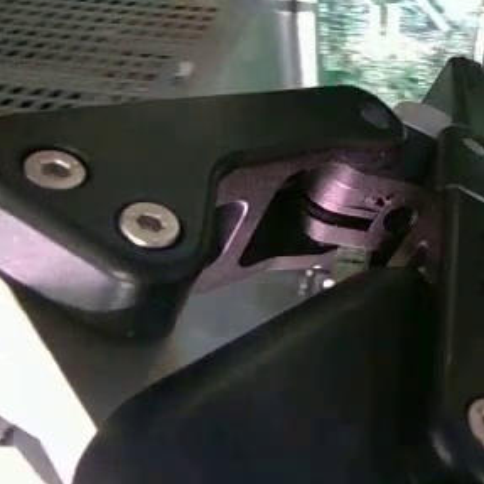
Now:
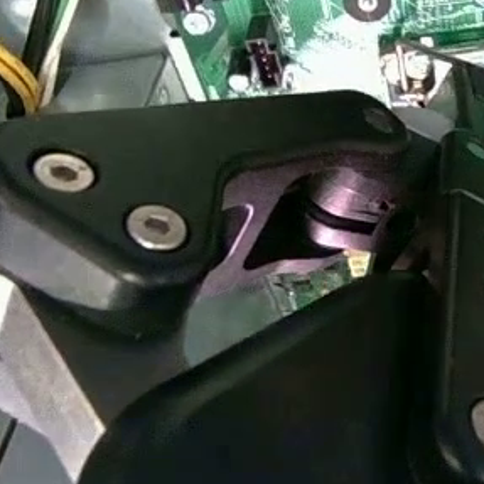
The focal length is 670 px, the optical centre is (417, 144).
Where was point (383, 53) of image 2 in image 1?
out of view
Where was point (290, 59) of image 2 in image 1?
out of view
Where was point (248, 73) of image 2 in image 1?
out of view
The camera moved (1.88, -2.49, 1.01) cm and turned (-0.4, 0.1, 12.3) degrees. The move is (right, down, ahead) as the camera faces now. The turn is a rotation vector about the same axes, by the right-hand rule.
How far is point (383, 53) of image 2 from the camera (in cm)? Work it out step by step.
In image 1: out of view, so can't triangulate
Estimated depth ≈ 17.3 cm
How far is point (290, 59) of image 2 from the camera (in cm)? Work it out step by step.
In image 1: out of view, so can't triangulate
Estimated depth ≈ 17.5 cm
